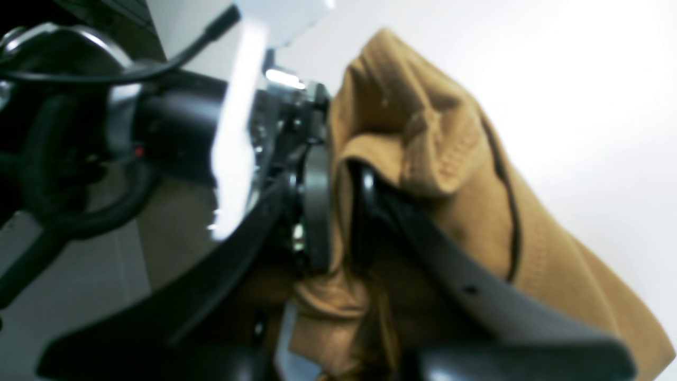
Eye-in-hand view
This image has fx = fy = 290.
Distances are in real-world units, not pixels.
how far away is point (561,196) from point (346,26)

~18 cm

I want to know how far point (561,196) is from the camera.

~15 cm

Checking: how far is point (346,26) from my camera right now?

~21 cm

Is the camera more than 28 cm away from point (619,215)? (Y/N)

N

